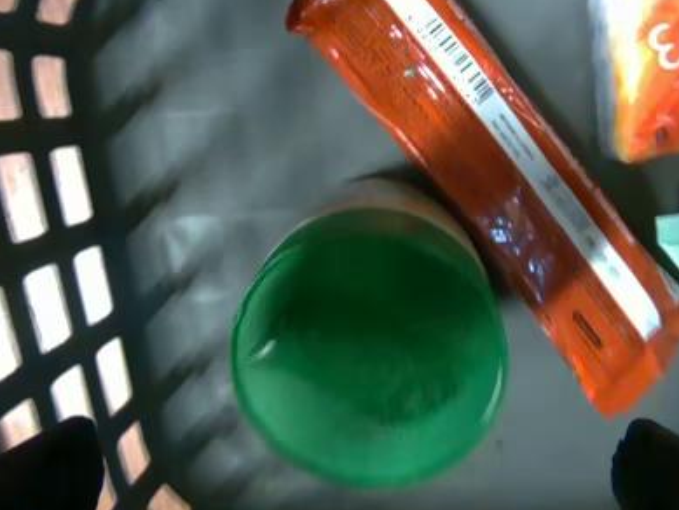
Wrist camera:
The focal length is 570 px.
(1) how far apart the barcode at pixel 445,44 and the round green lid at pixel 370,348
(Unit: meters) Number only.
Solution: 0.100
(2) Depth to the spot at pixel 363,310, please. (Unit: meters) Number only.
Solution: 0.127
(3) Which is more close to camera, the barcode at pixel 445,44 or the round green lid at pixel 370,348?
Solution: round green lid
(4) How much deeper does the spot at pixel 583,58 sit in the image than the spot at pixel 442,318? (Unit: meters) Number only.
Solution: 0.058
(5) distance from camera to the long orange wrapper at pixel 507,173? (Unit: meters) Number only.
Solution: 0.181
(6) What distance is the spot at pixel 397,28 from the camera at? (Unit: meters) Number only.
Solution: 0.173
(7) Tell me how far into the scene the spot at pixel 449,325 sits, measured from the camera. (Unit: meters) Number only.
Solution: 0.126
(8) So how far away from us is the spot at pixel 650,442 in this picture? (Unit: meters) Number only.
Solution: 0.083
